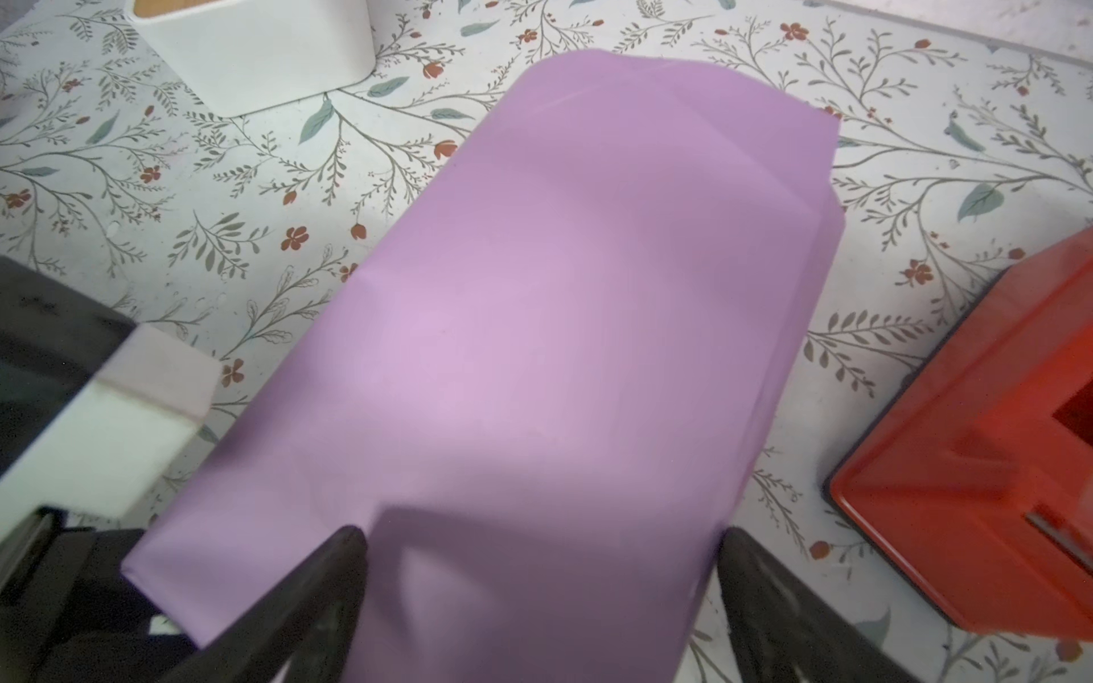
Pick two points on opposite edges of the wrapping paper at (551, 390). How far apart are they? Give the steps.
Physical span: about 12.9 cm
Edges: (329, 304), (750, 467)
Apparent span = sqrt((750 - 329)^2 + (467 - 304)^2) = 451 px
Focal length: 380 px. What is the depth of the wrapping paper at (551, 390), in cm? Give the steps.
Distance = focal length * physical span / apparent span = 380 * 12.9 / 451 = 10.9 cm
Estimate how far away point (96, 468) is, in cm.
7.9
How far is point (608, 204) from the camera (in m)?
0.119
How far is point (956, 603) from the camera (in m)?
0.134
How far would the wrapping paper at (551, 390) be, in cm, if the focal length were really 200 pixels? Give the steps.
Distance = focal length * physical span / apparent span = 200 * 12.9 / 451 = 5.7 cm
